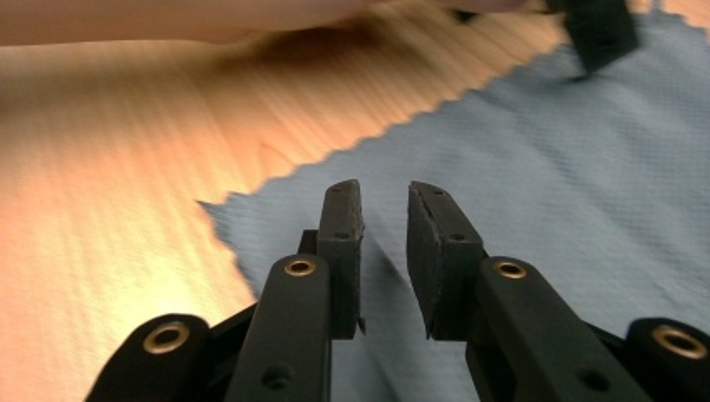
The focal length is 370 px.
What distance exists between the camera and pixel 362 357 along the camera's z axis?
0.104 metres

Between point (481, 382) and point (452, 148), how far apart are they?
0.097 m

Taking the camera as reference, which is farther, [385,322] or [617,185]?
[617,185]

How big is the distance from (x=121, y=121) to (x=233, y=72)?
0.172 ft

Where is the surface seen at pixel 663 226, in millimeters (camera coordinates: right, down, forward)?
(110, 9, 128)

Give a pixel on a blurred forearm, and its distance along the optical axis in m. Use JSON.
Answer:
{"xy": [168, 17], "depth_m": 0.139}

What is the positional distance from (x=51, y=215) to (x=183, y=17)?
8.8 cm

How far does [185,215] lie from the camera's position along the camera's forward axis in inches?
5.09

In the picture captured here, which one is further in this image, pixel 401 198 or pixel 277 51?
pixel 277 51

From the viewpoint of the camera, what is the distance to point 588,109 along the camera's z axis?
0.521ft

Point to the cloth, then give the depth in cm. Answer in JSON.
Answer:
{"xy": [543, 168], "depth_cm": 14.2}

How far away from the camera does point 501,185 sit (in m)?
0.137

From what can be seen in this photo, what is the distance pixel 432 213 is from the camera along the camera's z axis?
0.271 ft

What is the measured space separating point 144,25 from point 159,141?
0.045 metres

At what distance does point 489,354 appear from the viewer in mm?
67

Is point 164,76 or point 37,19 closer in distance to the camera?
point 37,19

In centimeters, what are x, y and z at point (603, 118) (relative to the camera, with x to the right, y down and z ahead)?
(10.8, -3.6, 15.6)

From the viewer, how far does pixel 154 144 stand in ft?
0.481

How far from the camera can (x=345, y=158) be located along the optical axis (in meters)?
0.143
